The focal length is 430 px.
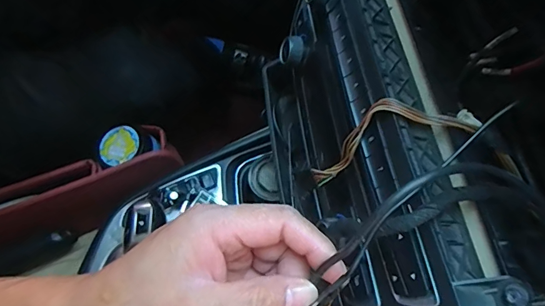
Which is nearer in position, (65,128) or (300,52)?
(300,52)

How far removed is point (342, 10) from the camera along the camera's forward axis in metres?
0.31

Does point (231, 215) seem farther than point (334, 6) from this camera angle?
No

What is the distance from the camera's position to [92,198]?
0.51 m

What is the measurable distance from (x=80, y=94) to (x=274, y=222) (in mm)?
392

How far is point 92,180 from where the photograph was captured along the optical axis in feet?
1.63

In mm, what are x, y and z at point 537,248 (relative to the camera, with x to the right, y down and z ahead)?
(154, 55, 235)

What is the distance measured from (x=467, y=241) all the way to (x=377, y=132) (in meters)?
0.08

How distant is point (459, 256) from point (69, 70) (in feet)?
1.54

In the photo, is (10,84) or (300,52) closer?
(300,52)

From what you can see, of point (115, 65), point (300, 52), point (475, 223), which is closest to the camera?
point (475, 223)

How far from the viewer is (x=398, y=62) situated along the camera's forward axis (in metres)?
0.28

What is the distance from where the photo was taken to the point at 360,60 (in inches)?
11.07

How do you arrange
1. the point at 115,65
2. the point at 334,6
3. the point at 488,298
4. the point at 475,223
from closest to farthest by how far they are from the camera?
the point at 488,298
the point at 475,223
the point at 334,6
the point at 115,65

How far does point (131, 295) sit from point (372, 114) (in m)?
0.16

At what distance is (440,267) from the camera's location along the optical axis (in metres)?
0.21

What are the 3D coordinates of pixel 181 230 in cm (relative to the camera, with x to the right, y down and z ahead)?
(-4.5, 3.9, 21.8)

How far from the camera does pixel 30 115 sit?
540 millimetres

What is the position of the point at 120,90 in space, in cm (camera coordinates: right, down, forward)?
(-17.8, -7.3, 52.7)

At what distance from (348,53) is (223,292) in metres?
0.18

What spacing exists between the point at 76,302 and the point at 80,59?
1.164ft

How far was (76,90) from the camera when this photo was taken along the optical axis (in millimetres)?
521

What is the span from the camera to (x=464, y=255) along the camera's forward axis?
216 millimetres
